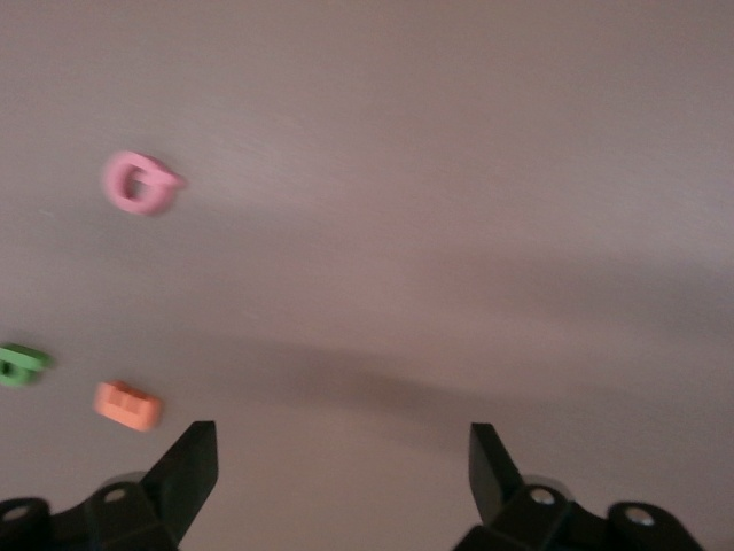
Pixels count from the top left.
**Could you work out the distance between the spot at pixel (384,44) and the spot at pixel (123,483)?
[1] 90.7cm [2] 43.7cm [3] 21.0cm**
[3] 21.0cm

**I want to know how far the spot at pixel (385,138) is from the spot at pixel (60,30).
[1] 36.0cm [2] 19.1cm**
[2] 19.1cm

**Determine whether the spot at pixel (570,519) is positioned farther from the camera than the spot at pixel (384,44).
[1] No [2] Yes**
[1] No

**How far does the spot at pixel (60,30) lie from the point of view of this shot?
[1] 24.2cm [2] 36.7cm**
[1] 24.2cm

